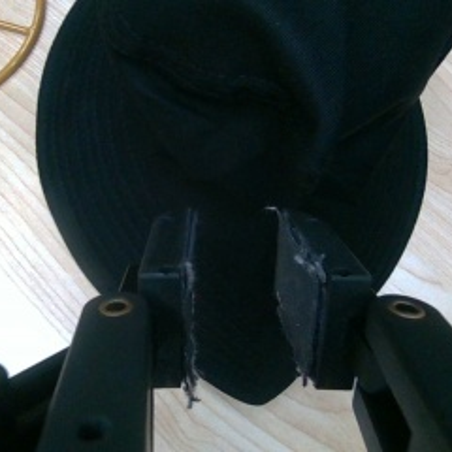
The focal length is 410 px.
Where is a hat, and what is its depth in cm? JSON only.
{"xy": [225, 104], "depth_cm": 14.5}
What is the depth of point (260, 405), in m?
0.228
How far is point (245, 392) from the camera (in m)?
0.222
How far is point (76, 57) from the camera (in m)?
0.253
